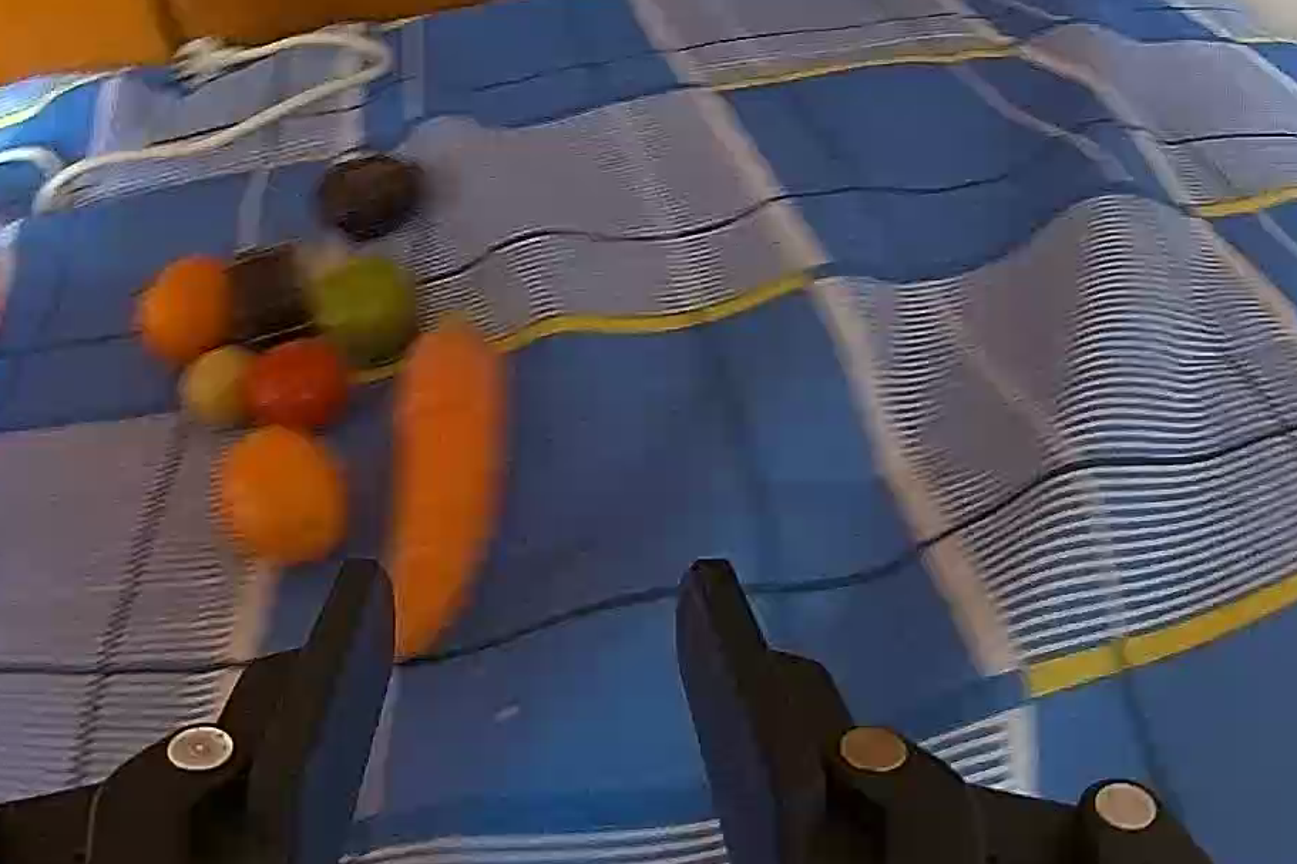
Bucketing x into two bins where bin 0 is the right half, which does the pale fruit @ (215, 382) fall in, column 1 or column 0? Return JSON.
Answer:
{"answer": "column 1"}
Packing a shelf left to right in the order shown in the photo, does the pale fruit @ (215, 382) go in before or after the carrot @ (446, 493)? Return JSON.
Answer:
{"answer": "before"}
